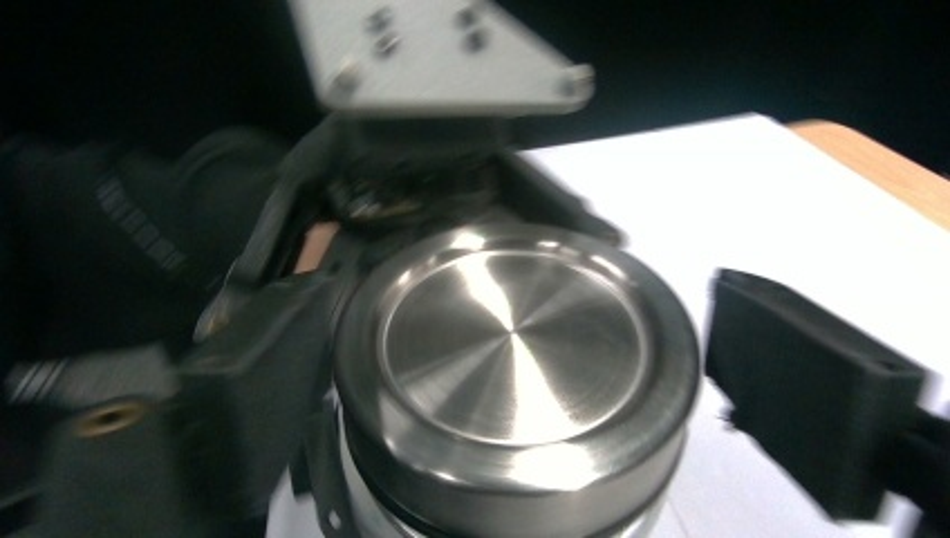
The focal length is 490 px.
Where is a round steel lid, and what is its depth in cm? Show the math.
Pixel: (518, 364)
Edge pixels: (337, 379), (695, 379)
Apparent size = 695 - 337 = 358 px
True size ≈ 5.8 cm
Distance from the camera = focal length · true size / apparent size = 490 · 5.8 / 358 = 7.9 cm
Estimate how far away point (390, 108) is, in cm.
10.2
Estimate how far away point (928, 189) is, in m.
0.444
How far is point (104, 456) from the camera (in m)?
0.051
